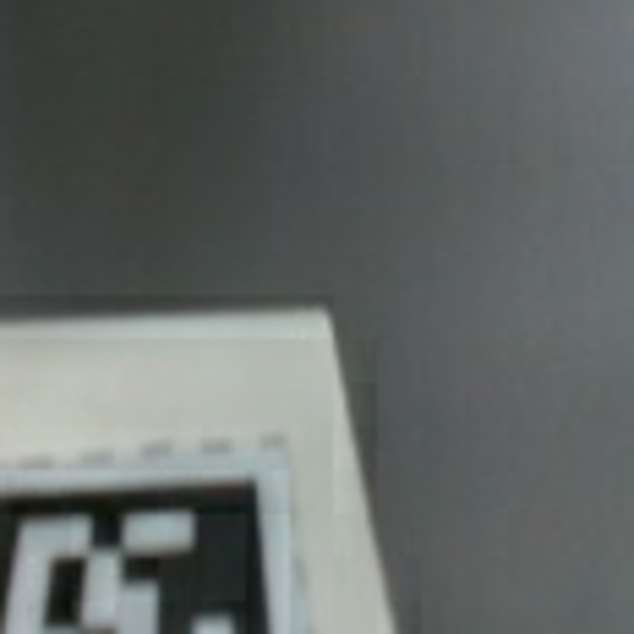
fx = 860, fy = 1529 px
From this vantage point, how far off is pixel <467, 456>? In m, please. Just the number.
0.170
Compute the norm of the vector from pixel <79, 270> to pixel <467, 456>. In m, please. Just the number.
0.076
depth from camera for pixel <587, 297>
In m, please. Just the number.
0.165
Measure pixel <101, 90> to pixel <527, 308>, straight line. In m, please. Just the number.
0.080
How far apart, point to point, are pixel <396, 516> and pixel <587, 297>? In m, please. Just the number.
0.042
the depth at pixel <79, 270>? In m, please. Just the number.
0.150
Which of pixel <101, 90> and pixel <527, 308> is at the greater distance from the camera?
pixel <527, 308>
